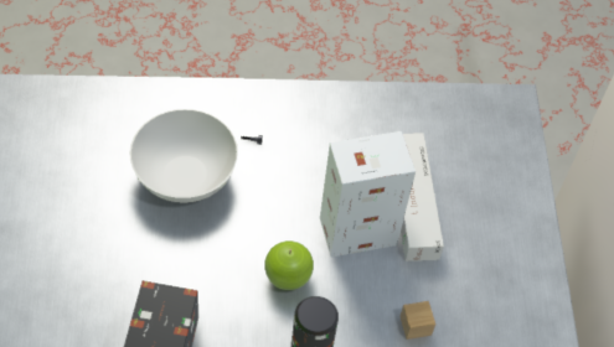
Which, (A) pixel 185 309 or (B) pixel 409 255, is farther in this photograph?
(B) pixel 409 255

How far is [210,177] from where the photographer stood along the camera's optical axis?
1.565 m

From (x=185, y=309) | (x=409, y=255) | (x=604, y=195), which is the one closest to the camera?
(x=185, y=309)

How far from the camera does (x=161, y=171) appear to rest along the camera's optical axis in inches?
61.68

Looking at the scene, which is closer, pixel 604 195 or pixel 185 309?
pixel 185 309

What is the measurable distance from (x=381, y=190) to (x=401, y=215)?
0.259ft

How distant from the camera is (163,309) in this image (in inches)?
53.84

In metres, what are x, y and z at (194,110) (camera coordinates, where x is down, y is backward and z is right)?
(-0.089, -1.565, -0.160)

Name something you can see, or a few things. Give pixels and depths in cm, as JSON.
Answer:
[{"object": "bowl", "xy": [184, 154], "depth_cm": 158.6}, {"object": "box", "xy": [366, 192], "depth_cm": 139.1}]

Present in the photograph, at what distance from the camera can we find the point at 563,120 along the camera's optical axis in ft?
8.662

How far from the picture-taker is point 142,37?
8.879ft

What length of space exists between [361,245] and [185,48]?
1310 mm

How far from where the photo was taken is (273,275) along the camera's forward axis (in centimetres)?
144.2

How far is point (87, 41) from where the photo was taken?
269.0cm

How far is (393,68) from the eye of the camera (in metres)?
2.698

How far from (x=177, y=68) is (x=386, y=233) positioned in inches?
50.52

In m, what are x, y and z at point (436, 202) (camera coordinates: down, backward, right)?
(0.040, -1.527, 0.177)

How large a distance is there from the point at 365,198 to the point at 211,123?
0.942ft
